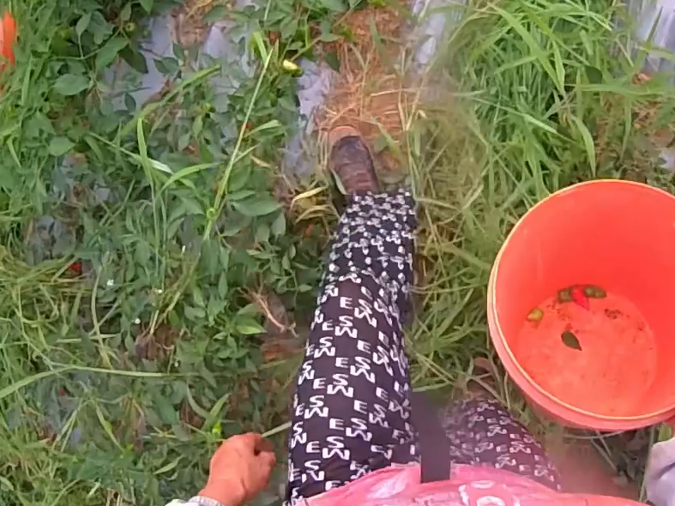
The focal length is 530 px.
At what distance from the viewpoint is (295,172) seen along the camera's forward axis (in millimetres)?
1024

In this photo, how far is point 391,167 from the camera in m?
1.096

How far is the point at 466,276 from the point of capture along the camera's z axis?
105.6 centimetres

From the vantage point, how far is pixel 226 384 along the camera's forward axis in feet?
3.313

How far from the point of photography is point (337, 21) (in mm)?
1076

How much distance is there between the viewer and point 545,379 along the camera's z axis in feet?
2.801

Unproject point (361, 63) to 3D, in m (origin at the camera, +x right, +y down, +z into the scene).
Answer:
(0.040, -0.403, 1.083)

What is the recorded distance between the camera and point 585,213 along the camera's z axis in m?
0.682

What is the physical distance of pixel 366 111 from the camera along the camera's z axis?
108.6 cm

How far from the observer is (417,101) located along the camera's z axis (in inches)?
41.52

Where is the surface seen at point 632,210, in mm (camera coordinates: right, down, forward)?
(393, -55, 627)

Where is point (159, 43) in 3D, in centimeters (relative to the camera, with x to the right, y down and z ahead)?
(-46.9, -50.0, 119.3)
